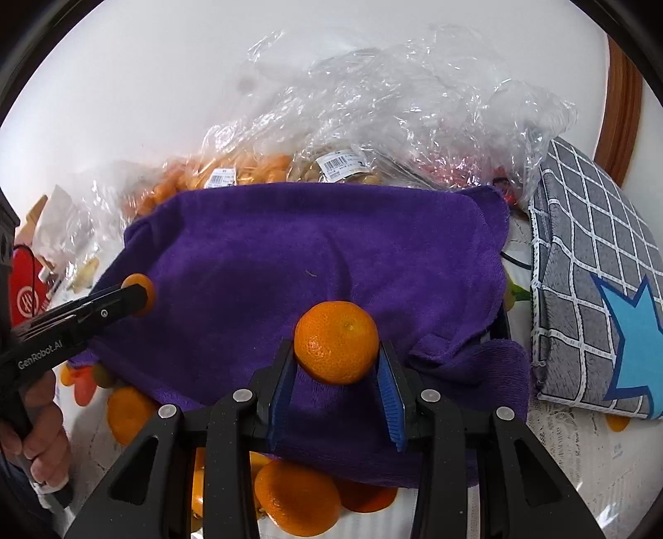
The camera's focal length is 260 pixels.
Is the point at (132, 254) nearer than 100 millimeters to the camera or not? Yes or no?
No
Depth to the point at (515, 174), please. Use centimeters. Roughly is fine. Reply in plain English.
The camera is separated from the point at (515, 174) by 18 centimeters.
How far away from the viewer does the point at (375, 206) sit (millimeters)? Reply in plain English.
The estimated depth of the point at (375, 206) from the camera is 214 millimeters.
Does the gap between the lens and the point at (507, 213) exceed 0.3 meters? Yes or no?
No
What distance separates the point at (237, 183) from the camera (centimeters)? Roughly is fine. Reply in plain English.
The camera is separated from the point at (237, 183) by 27 centimeters.
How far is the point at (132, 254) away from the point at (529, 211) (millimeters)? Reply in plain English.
The distance from the point at (132, 254) to the point at (529, 211) is 394 millimeters.
